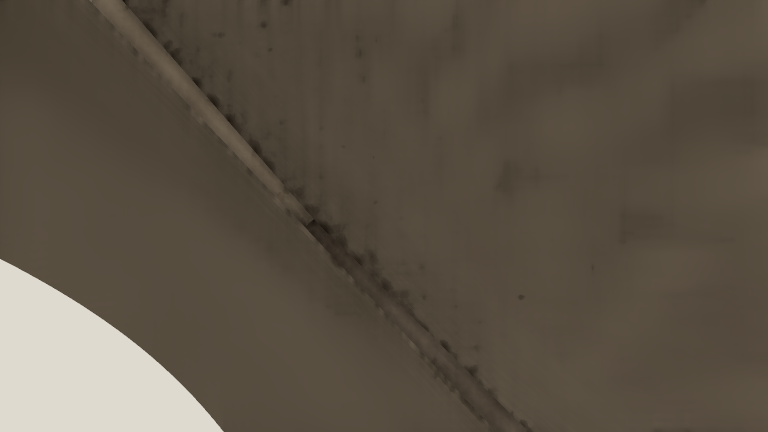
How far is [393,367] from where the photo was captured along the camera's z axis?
0.294 ft

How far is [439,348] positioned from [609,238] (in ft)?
5.30

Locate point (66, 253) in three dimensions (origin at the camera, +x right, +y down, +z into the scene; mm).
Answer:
(-17, 2, 15)

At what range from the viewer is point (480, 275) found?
28.9 cm

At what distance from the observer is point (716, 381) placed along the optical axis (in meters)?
0.14

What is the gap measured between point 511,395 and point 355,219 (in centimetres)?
65.1

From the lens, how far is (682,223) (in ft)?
0.32

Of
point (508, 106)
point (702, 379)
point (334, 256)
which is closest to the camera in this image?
point (508, 106)

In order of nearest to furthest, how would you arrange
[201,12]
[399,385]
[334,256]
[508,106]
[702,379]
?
[399,385], [508,106], [702,379], [201,12], [334,256]

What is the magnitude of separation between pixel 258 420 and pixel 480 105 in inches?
5.36

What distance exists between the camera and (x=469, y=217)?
216 millimetres

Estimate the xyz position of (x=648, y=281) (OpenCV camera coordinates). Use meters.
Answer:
(0.115, 0.029, 0.128)

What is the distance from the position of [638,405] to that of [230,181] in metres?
0.32

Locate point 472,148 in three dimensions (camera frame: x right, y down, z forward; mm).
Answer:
(47, -36, 155)

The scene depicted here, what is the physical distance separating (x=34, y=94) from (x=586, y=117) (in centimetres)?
12.3

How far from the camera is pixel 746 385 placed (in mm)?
128

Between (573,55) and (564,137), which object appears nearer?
(573,55)

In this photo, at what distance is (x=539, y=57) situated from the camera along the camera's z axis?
9.4 cm

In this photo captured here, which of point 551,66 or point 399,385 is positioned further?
point 551,66

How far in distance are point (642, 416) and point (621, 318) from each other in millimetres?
149

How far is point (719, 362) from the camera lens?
0.13 m

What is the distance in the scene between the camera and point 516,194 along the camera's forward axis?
0.506 ft
